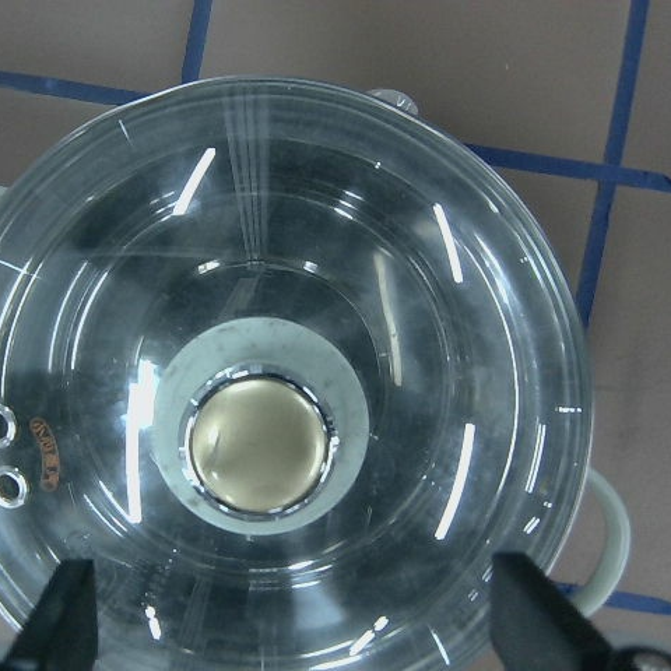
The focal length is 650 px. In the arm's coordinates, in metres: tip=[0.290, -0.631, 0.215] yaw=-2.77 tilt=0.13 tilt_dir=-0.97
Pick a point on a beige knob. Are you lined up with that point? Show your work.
Beige knob: pixel (259, 445)
Going straight down, the gripper lands at: (285, 539)
Gap right in the picture ≈ -0.007 m
Gap up in the picture ≈ 0.028 m
Picture right, in the arm's axes = (cos(yaw), sin(yaw)) = (cos(-2.77), sin(-2.77)) = (-0.932, -0.363)
Picture up, in the arm's axes = (-sin(yaw), cos(yaw)) = (0.363, -0.932)
Move = gap right × picture right + gap up × picture up = -0.007 × (-0.932, -0.363) + 0.028 × (0.363, -0.932) = (0.017, -0.024) m
Goal = tip + move = (0.290, -0.631) + (0.017, -0.024) = (0.307, -0.655) m
Length of the move = √(0.017² + (-0.024)²) = 0.029 m
Lined up (within 0.02 m)? 0.029 ≥ 0.02, so no
